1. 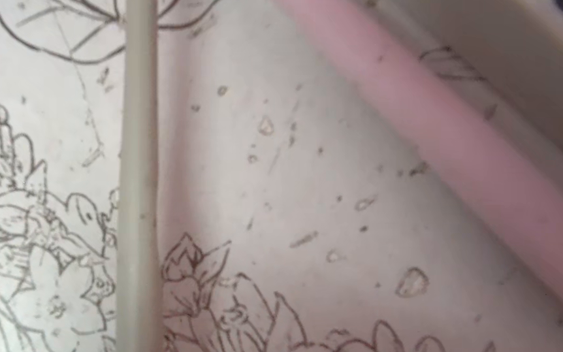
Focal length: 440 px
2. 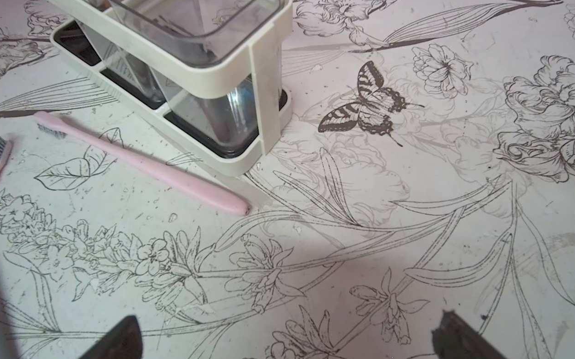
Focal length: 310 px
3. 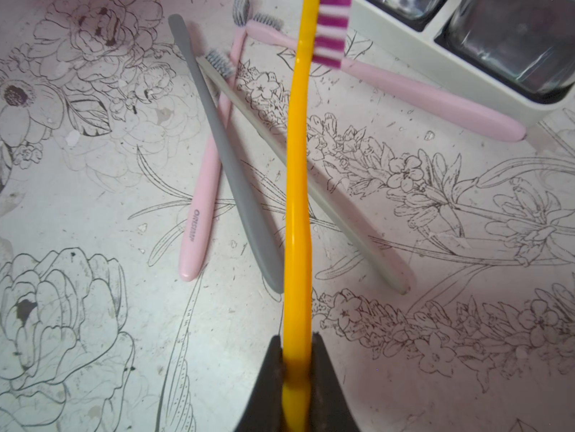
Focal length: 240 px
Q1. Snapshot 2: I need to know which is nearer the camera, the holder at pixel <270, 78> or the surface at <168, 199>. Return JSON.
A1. {"answer": "holder at pixel <270, 78>"}

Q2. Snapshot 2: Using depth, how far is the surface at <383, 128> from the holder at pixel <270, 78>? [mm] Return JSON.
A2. {"answer_mm": 113}

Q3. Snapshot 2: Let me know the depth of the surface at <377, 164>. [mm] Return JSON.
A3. {"answer_mm": 236}

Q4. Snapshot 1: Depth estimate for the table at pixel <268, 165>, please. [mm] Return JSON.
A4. {"answer_mm": 98}

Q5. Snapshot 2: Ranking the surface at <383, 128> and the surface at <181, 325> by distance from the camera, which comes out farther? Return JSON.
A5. {"answer": "surface at <383, 128>"}

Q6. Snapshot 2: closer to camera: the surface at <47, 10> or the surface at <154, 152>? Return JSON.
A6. {"answer": "surface at <154, 152>"}

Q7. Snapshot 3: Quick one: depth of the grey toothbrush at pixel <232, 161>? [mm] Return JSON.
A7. {"answer_mm": 154}

